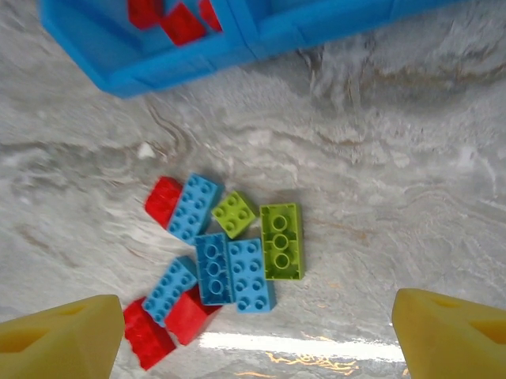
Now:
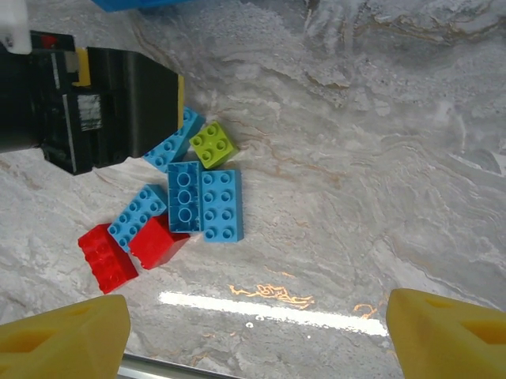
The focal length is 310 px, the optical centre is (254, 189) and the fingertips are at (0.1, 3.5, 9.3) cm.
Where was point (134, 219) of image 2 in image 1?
[167, 294]
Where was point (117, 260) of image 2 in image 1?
[154, 336]
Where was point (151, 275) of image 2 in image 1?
[189, 346]
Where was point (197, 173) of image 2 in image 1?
[223, 244]
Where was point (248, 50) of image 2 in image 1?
[258, 117]
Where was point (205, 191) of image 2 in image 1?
[234, 262]
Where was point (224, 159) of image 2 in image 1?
[248, 226]
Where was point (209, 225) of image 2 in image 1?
[241, 296]
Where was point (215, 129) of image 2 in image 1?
[235, 199]
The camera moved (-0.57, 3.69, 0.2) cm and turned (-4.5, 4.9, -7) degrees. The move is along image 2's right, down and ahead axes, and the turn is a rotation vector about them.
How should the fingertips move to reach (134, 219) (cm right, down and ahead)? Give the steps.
Match in image 1: (167, 294)
Lens distortion: small
With the camera's turn undone = (167, 294) rotated by (4.5, -4.9, 7) degrees = (129, 257)
Parallax in y = 257 − 219 = 38 px
Pixels from centre = 257 − 189 = 68 px
Depth = (focal length × move down − pixels from centre × move ahead) ÷ parallax = (310 × 3.69 − 68 × 0.2) ÷ 38 = (1143.9 − 13.6) ÷ 38 = 1130.3 ÷ 38 = 29.7 cm
Right of the camera = (x − centre x) × depth ÷ focal length = (134 − 254) × 29.7 ÷ 310 = -11.5 cm
Down from the camera = (y − centre y) × depth ÷ focal length = (219 − 189) × 29.7 ÷ 310 = 2.9 cm
From the fingertips = (right, down, depth) − fingertips = (-11.5, 2.9, 29.7) − (0.1, 3.5, 9.3) = (-11.6, -0.6, 20.4) cm
Between the fingers? no
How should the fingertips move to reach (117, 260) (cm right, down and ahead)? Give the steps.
Match in image 1: (154, 336)
Lens distortion: small
With the camera's turn undone = (154, 336) rotated by (4.5, -4.9, 7) degrees = (112, 297)
Parallax in y = 297 − 260 = 37 px
Pixels from centre = 297 − 189 = 108 px
Depth = (focal length × move down − pixels from centre × move ahead) ÷ parallax = (310 × 3.69 − 108 × 0.2) ÷ 37 = (1143.9 − 21.6) ÷ 37 = 1122.3 ÷ 37 = 30.3 cm
Right of the camera = (x − centre x) × depth ÷ focal length = (117 − 254) × 30.3 ÷ 310 = -13.4 cm
Down from the camera = (y − centre y) × depth ÷ focal length = (260 − 189) × 30.3 ÷ 310 = 6.9 cm
From the fingertips = (right, down, depth) − fingertips = (-13.4, 6.9, 30.3) − (0.1, 3.5, 9.3) = (-13.5, 3.4, 21.0) cm
Between the fingers? no
